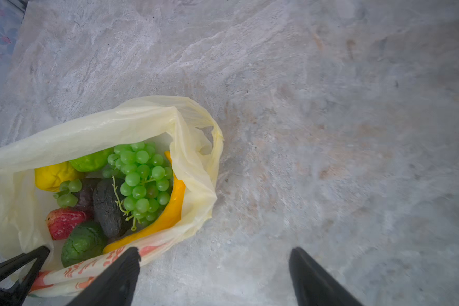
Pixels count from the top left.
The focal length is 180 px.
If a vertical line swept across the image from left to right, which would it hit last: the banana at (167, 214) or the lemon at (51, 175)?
the banana
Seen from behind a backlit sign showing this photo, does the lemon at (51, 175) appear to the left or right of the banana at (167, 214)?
right
